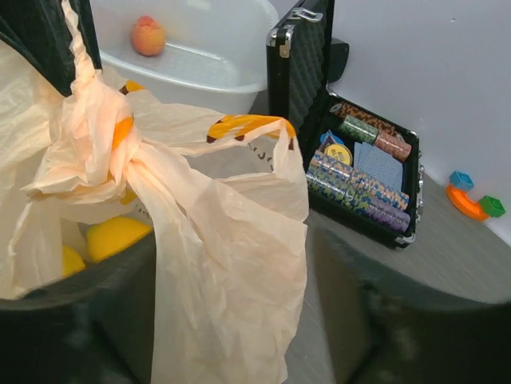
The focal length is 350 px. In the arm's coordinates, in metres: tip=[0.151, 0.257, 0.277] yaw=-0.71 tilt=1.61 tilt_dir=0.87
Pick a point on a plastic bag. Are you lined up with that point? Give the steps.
Plastic bag: at (24, 162)
Going straight down, the gripper lands at: (228, 260)
Gap right in the image ~ -0.103 m
Gap up in the image ~ 0.030 m
Image right, in the arm's axes = (cos(yaw), sin(yaw)) = (cos(-0.71), sin(-0.71)) = (0.758, -0.652)
Image up, in the arm's axes = (-sin(yaw), cos(yaw)) = (0.652, 0.758)
Move = gap right * image right + gap up * image up = -0.103 * (0.758, -0.652) + 0.030 * (0.652, 0.758) = (-0.059, 0.090) m
New position = tip + move = (0.151, 0.257) + (-0.059, 0.090) = (0.092, 0.347) m
Distance to move = sqrt((-0.059)**2 + 0.090**2) = 0.108 m
Lined up (within 0.02 m)? 0.108 >= 0.02, so no
